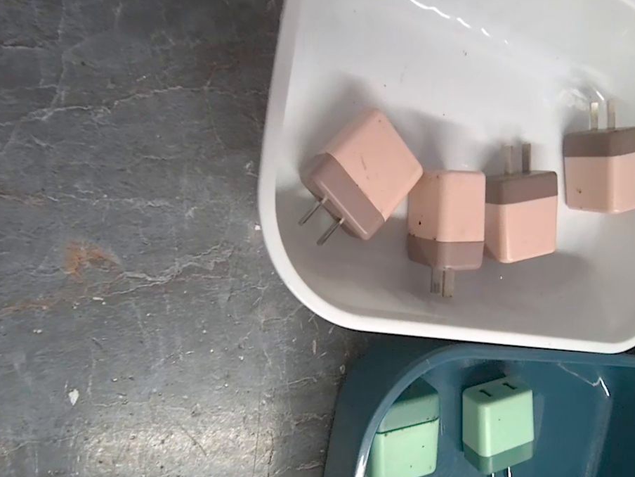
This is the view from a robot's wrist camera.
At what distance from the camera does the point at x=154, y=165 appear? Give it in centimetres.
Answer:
22.6 centimetres.
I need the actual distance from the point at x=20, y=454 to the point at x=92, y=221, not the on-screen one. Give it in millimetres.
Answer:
101 millimetres.
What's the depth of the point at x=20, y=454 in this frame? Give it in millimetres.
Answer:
221 millimetres.
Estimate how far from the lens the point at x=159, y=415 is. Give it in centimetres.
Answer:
23.5 centimetres.
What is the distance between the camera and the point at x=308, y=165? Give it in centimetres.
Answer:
23.5 centimetres.
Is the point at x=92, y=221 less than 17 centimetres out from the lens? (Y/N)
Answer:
N.
